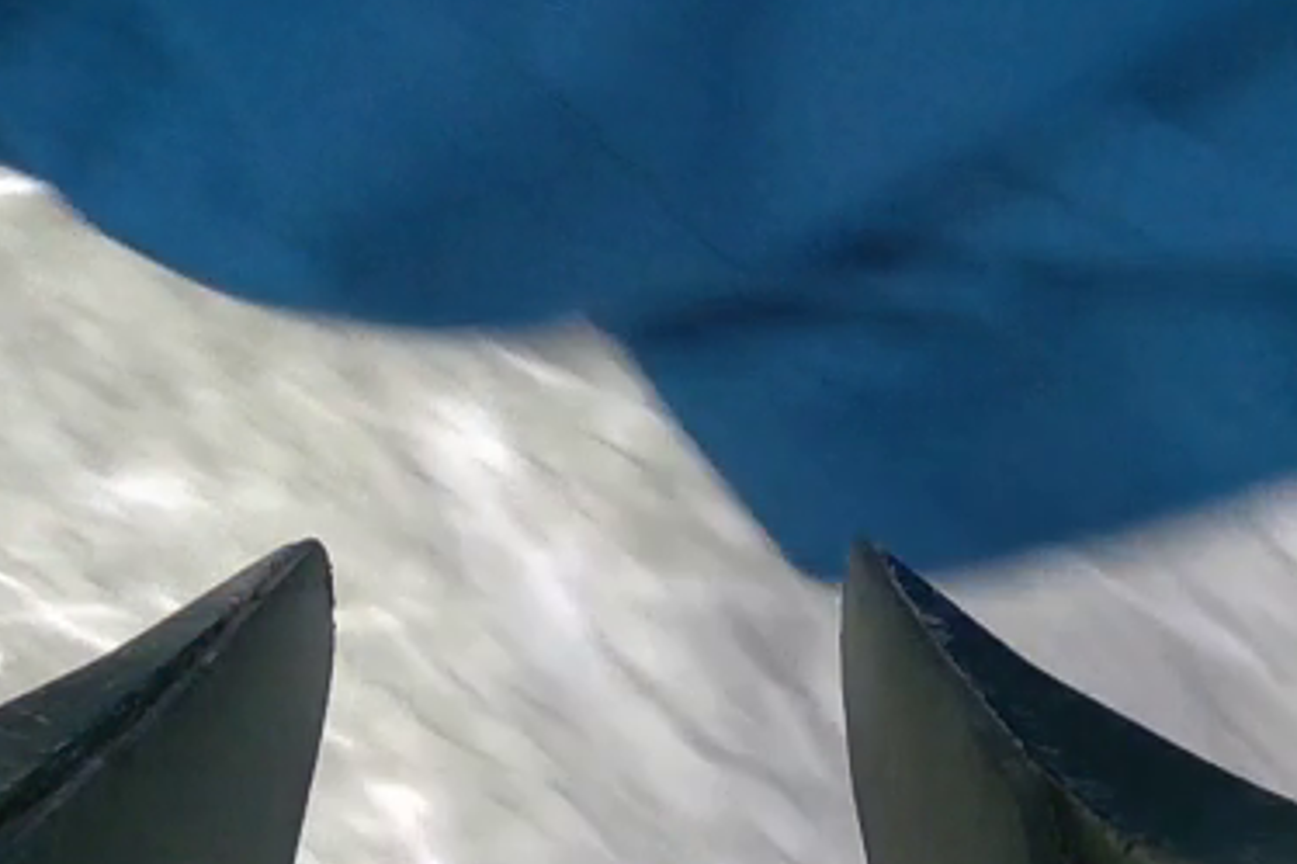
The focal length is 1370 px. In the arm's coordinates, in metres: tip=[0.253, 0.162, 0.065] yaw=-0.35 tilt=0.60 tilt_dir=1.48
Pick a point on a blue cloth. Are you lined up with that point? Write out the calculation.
Blue cloth: pixel (1066, 43)
Where the gripper would land if lowered straight down: (662, 421)
Gap right in the image: about 0.052 m
Gap up in the image: about 0.055 m
Image right, in the arm's axes = (cos(yaw), sin(yaw)) = (cos(-0.35), sin(-0.35)) = (0.939, -0.343)
Image up, in the arm's axes = (-sin(yaw), cos(yaw)) = (0.343, 0.939)
Move = gap right * image right + gap up * image up = 0.052 * (0.939, -0.343) + 0.055 * (0.343, 0.939) = (0.068, 0.034) m
Target = tip + move = (0.253, 0.162) + (0.068, 0.034) = (0.321, 0.196) m
Distance to move = sqrt(0.068^2 + 0.034^2) = 0.076 m
Lined up (within 0.02 m)? 0.076 >= 0.02, so no
